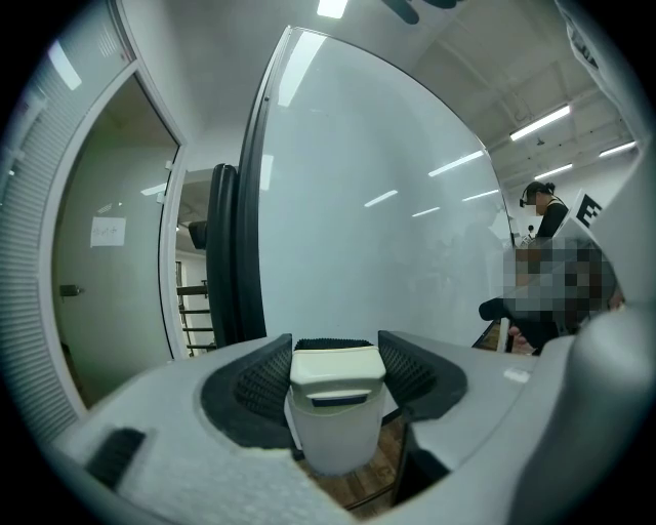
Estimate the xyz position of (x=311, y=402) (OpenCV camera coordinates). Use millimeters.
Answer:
(-11, 74, 64)

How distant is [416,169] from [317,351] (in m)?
0.277

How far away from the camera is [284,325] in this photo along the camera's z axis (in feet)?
0.400

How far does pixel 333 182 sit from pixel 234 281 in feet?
0.430

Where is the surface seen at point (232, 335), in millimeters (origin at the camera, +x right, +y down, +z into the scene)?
(-74, 55, 97)

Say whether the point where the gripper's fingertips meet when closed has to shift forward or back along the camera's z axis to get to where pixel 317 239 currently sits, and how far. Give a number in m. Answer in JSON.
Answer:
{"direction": "forward", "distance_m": 0.029}

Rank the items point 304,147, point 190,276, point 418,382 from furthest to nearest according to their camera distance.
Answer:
1. point 190,276
2. point 304,147
3. point 418,382

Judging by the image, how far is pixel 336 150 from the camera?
0.505ft

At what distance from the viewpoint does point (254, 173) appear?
11.8 cm

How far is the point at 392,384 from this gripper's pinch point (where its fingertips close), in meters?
0.050

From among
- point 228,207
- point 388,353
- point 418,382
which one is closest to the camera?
point 418,382

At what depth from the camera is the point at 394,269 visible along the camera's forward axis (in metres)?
0.171

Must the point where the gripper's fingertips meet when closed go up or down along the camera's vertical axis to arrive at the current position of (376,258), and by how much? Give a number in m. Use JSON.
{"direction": "up", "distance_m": 0.056}

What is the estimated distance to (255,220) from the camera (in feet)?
0.385

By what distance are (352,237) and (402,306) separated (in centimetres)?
10.0

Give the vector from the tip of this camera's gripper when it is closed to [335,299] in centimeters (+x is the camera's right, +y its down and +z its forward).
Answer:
(-0.4, -1.8, 3.2)

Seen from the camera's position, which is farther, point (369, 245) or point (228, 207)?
point (369, 245)

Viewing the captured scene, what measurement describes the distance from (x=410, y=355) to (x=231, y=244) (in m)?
0.134

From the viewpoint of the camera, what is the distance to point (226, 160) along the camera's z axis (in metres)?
1.207

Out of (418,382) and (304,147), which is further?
(304,147)

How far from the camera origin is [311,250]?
13.6 centimetres

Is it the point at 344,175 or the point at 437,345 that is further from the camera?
the point at 344,175

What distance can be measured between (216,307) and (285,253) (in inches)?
2.65

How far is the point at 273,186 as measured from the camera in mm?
126

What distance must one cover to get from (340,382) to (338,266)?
0.098 meters

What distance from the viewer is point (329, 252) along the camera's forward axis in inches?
5.61

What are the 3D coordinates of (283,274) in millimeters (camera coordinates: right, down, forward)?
(-40, 10, 125)
